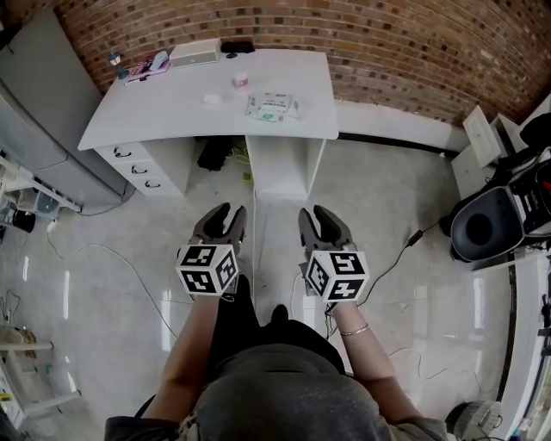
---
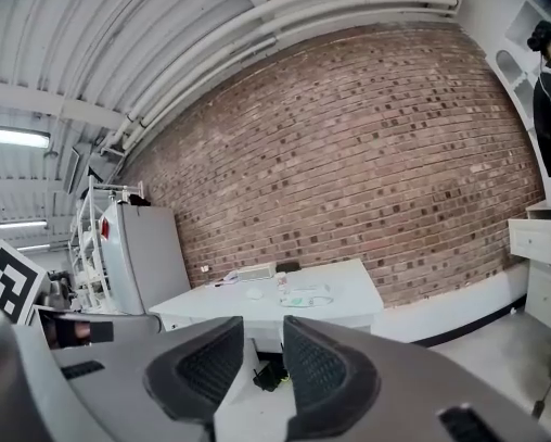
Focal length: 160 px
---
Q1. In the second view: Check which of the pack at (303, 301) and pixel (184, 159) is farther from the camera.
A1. pixel (184, 159)

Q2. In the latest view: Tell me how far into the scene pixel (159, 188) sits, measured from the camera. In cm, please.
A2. approx. 157.6 cm

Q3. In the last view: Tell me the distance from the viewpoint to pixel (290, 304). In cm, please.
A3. approx. 50.8 cm

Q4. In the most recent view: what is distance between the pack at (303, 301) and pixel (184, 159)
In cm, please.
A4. approx. 161.4 cm

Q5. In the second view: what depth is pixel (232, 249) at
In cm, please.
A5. approx. 124.2 cm

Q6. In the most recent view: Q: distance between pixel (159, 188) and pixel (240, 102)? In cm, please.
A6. approx. 122.9 cm

